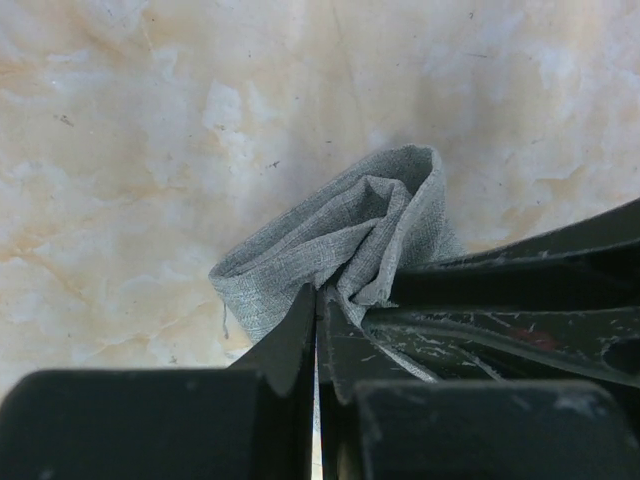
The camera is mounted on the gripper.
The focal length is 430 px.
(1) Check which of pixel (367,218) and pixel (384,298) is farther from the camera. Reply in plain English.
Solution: Pixel (367,218) lies farther out.
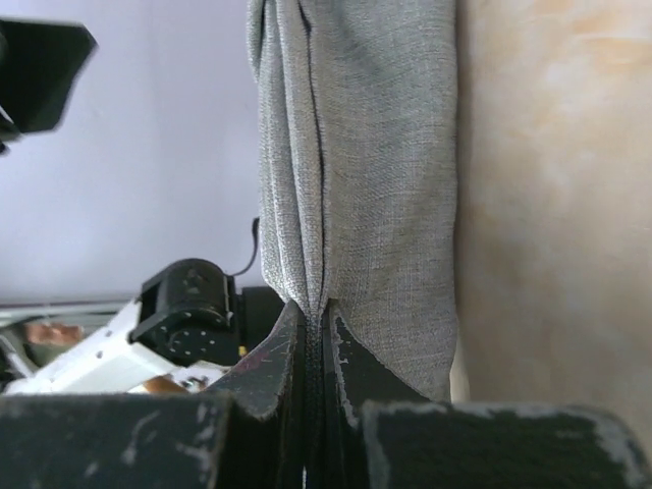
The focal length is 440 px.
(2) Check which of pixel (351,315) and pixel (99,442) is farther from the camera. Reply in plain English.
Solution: Pixel (351,315) lies farther out.
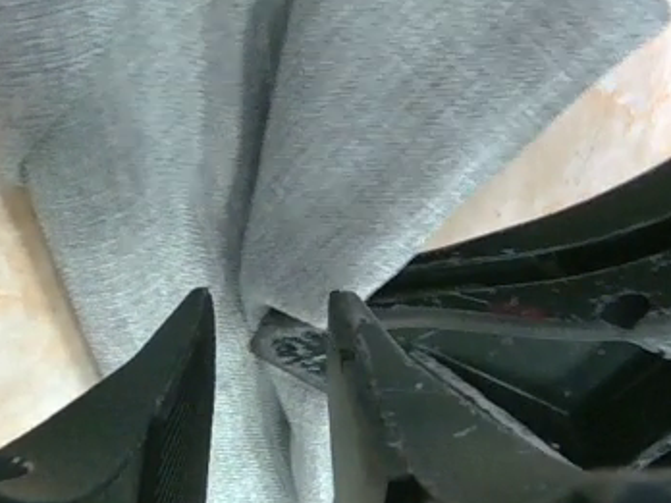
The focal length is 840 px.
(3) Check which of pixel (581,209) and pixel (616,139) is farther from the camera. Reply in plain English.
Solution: Pixel (616,139) lies farther out.
